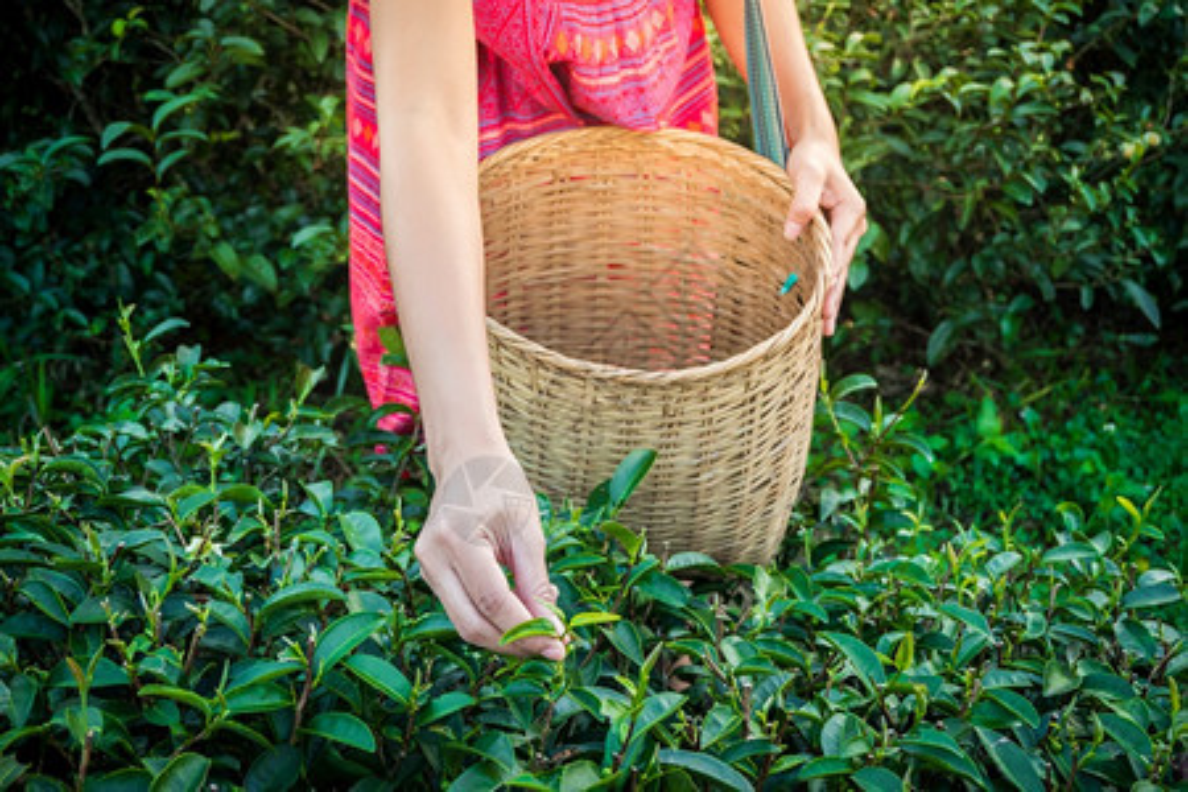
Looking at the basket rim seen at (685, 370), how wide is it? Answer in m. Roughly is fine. roughly 0.27m
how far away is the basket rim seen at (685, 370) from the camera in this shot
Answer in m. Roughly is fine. roughly 1.47m
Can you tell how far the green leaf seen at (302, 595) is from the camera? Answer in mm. roughly 1270mm
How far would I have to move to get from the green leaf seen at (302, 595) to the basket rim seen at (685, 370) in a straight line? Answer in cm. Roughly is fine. roughly 37cm
